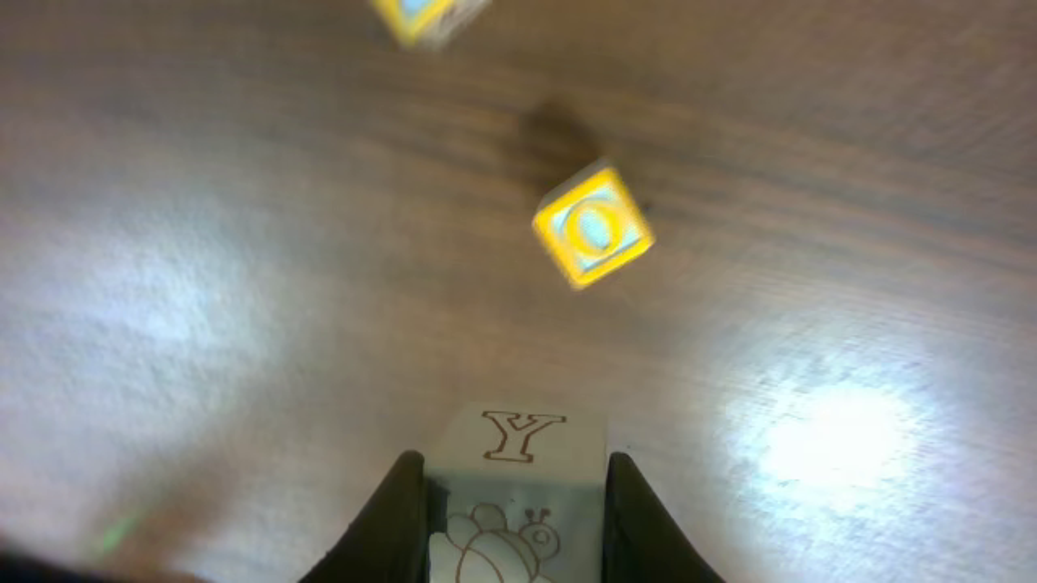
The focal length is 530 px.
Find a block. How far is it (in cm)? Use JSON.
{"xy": [516, 462], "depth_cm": 8.5}
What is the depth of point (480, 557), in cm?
8.2
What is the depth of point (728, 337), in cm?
21.9
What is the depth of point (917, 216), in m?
0.193
